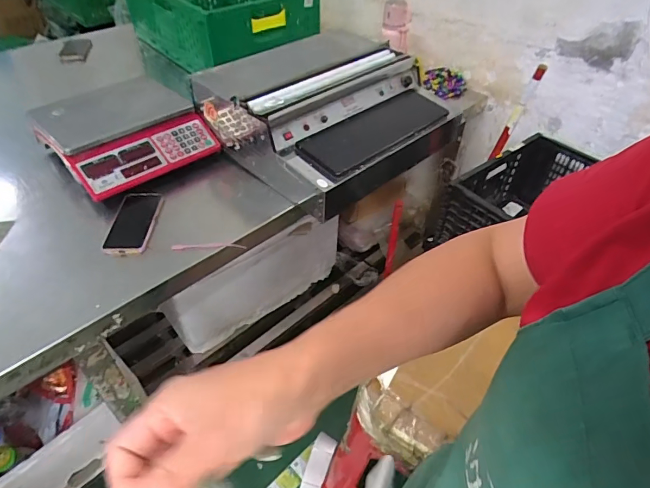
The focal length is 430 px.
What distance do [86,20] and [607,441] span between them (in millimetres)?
2700

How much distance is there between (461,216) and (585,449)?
2.771 feet

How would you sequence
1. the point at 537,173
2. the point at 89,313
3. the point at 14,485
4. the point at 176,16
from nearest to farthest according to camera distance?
the point at 89,313 < the point at 14,485 < the point at 176,16 < the point at 537,173

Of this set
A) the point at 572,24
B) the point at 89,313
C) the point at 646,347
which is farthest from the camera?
the point at 572,24

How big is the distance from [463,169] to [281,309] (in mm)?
736

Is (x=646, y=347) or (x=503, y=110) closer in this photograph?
(x=646, y=347)

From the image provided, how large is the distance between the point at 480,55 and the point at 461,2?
0.145 m

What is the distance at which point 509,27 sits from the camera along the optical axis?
1.079 m

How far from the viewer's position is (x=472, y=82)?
3.862 ft

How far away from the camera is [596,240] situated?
250 millimetres

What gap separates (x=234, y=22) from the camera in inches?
43.27

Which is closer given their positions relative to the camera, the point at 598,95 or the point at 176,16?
the point at 598,95

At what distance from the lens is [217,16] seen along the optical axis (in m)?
1.071

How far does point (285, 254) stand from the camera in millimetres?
1262

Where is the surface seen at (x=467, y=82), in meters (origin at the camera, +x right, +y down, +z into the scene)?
(0.393, -0.443, 1.182)

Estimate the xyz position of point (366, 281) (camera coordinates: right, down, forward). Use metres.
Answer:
(0.145, 0.131, 1.492)

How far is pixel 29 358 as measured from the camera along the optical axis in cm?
64.7

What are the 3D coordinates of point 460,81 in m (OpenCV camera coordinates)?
(0.372, -0.444, 1.177)

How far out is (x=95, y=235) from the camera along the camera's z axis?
2.796ft

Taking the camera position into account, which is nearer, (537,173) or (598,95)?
(598,95)

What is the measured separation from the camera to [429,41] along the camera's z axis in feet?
3.565

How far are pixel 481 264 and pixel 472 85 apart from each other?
96.1 centimetres

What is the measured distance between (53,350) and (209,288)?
0.496 m
